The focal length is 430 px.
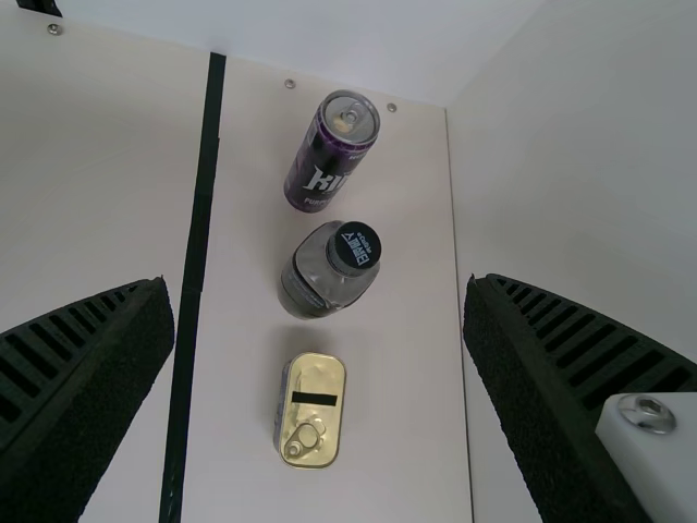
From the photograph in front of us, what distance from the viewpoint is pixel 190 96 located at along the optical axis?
0.49m

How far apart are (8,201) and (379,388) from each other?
40.9 centimetres

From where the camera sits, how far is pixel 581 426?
0.213 ft

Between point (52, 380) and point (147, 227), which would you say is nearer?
point (52, 380)

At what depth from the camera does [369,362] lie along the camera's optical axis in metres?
0.47

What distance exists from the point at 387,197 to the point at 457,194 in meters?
0.10

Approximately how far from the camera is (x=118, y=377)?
8.0 centimetres

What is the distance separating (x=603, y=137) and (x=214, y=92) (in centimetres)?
41.0

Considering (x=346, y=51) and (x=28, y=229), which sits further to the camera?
(x=346, y=51)

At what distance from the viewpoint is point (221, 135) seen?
48.6 centimetres

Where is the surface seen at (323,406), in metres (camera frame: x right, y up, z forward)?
(-0.023, -0.136, 0.397)

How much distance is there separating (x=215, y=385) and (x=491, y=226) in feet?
1.12

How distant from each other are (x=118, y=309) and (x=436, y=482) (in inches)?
18.07

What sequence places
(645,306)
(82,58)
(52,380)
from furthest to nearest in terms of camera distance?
(82,58) > (645,306) > (52,380)

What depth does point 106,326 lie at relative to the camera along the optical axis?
0.08 meters

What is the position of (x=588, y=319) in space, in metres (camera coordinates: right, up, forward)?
(0.048, -0.012, 0.086)

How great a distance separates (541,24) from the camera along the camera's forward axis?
1.463 feet

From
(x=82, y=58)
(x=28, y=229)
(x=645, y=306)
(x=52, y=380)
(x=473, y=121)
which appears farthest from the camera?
(x=473, y=121)

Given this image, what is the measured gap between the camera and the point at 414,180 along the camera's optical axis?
559 mm

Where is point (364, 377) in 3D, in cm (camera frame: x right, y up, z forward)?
(1.6, -12.6, 46.4)

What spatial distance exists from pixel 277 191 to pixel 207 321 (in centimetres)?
16.5

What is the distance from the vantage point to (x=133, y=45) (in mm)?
480
